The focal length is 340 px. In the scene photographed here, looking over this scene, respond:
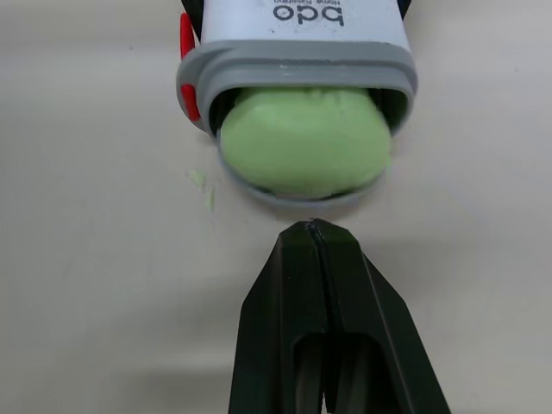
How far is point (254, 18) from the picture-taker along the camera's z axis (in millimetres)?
94

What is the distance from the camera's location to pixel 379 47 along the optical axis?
0.306 ft

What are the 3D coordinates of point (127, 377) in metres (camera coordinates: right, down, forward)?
(-0.045, 0.050, 0.098)

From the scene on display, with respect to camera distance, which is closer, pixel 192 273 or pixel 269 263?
pixel 269 263

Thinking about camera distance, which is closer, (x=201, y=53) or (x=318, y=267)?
(x=318, y=267)

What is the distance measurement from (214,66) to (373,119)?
47 mm

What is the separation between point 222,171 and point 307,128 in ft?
0.139

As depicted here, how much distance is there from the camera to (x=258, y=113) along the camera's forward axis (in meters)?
0.093

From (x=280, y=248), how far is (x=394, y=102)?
0.061 meters

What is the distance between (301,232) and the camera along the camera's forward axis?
0.087m

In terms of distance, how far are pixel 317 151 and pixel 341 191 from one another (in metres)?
0.018

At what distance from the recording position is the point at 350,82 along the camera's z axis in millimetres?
92

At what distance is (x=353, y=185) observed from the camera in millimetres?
103

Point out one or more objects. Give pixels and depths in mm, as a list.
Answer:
- green soap bar [302,139]: 94 mm

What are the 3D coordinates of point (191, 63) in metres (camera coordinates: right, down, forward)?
(-0.025, -0.040, 0.094)

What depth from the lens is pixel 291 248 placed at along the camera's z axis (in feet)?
0.246

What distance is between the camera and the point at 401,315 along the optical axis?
0.062m
